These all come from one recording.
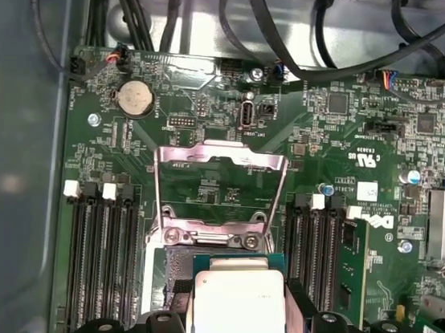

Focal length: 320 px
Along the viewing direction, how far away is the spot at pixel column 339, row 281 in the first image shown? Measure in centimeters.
18.6 cm.
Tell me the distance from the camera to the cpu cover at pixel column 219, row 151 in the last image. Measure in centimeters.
19.0 cm.
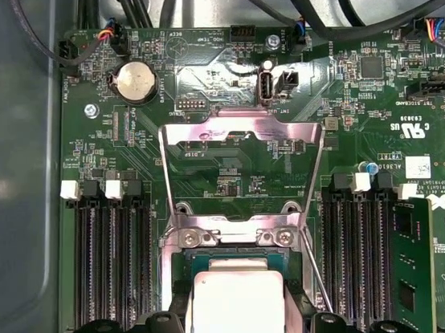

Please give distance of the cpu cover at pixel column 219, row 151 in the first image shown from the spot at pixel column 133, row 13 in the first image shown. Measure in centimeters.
10.4 cm.
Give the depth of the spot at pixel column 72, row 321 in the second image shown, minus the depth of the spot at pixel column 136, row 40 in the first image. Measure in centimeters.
-4.0 cm.
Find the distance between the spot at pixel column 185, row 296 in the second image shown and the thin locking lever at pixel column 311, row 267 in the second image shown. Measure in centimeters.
6.5 cm.
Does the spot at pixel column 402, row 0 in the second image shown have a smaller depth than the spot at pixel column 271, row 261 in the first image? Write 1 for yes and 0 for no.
0
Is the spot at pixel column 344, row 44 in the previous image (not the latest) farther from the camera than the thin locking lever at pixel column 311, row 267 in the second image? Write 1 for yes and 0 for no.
1
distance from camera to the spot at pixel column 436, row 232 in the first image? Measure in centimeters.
19.3 cm.
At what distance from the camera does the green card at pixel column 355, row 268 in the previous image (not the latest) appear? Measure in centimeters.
17.1 cm.
